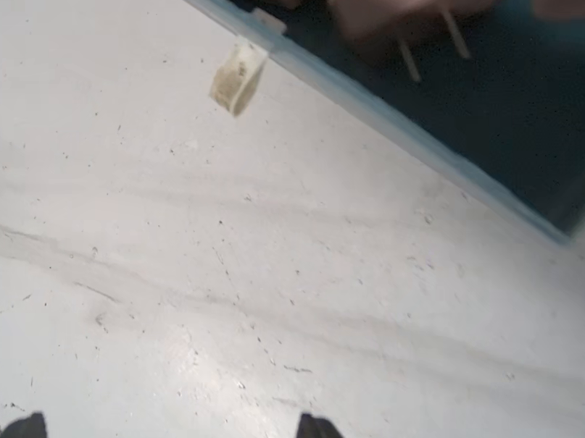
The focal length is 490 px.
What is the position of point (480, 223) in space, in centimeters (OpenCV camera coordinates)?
(7.3, 0.0, 22.6)

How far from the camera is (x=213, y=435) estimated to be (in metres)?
0.258

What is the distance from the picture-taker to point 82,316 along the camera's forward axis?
29.4 cm

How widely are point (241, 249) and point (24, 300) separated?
17.2 cm

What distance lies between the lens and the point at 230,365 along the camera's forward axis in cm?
25.8

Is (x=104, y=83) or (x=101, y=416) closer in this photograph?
(x=101, y=416)

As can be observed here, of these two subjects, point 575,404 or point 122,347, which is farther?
point 122,347

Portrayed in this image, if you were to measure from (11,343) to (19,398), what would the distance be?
0.035m

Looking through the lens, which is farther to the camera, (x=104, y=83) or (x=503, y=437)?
(x=104, y=83)

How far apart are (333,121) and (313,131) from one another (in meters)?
0.011

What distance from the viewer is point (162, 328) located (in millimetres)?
274

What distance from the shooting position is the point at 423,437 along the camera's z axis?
0.746 feet

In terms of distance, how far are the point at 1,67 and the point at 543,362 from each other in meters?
0.389

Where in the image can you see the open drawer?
(472, 111)

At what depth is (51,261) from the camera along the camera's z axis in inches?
12.14

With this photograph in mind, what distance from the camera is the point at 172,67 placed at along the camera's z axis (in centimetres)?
28.8

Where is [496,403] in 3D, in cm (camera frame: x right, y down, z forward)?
(7.3, 6.4, 22.0)

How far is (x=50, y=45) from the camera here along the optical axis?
33.0cm
